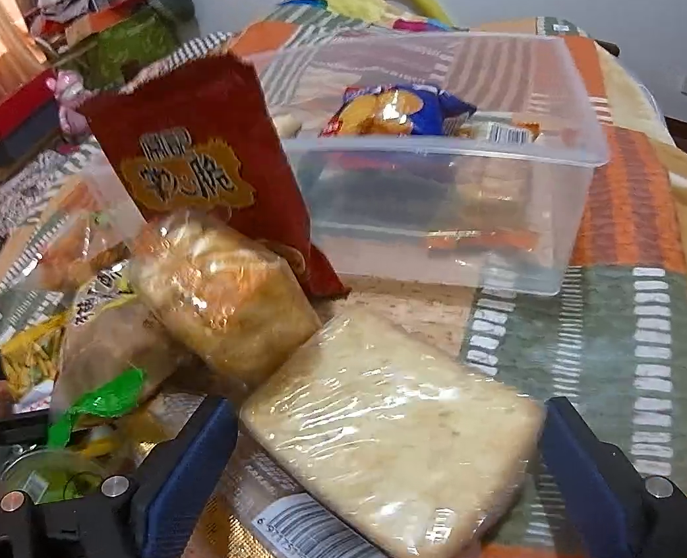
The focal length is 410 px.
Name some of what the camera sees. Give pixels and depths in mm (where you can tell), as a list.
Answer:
- clear-wrapped pale rice cake pack (397, 439)
- barcode-labelled pack (318, 545): 85 mm

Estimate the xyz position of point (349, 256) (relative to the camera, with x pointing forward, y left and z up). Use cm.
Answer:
(18.0, -0.2, 1.0)

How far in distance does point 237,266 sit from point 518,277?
10.9 cm

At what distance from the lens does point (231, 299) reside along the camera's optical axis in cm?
10.5

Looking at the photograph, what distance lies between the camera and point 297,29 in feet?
2.110

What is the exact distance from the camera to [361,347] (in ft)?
0.390

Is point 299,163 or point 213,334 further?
point 299,163

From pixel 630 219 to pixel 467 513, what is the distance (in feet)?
0.539

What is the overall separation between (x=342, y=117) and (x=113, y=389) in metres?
0.167

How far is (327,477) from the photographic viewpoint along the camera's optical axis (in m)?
0.093

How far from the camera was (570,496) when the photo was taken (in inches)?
2.87

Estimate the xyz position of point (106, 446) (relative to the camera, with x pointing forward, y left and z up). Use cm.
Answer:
(12.3, 8.9, -6.0)

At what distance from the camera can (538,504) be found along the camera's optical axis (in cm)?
9.9

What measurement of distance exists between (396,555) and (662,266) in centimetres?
16.1

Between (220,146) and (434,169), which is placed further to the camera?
(434,169)

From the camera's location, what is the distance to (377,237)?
0.542ft

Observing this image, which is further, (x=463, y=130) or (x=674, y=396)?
(x=463, y=130)

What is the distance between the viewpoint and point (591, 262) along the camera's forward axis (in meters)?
0.159
